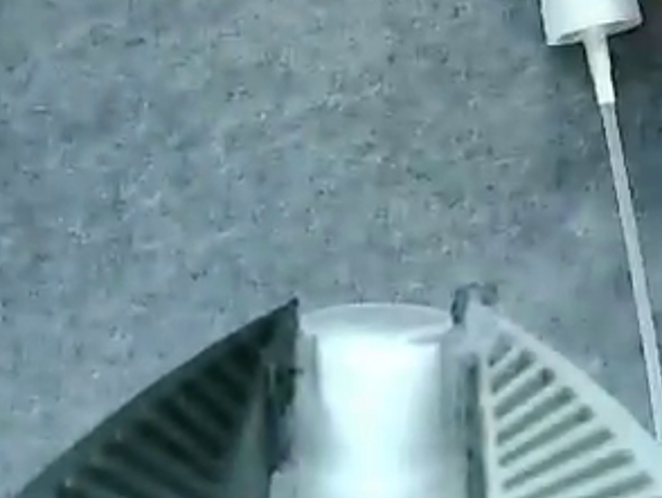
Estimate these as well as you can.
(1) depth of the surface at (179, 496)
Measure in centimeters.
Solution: I'd estimate 10.0 cm.
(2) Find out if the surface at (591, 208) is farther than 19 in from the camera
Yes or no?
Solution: No.
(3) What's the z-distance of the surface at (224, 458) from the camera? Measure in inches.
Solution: Around 4.2 in.
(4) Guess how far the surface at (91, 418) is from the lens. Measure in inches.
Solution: It's 11.1 in away.
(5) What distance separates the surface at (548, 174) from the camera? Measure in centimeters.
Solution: It's 25.8 cm away.
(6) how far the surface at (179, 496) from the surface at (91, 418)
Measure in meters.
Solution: About 0.189 m, straight-line.
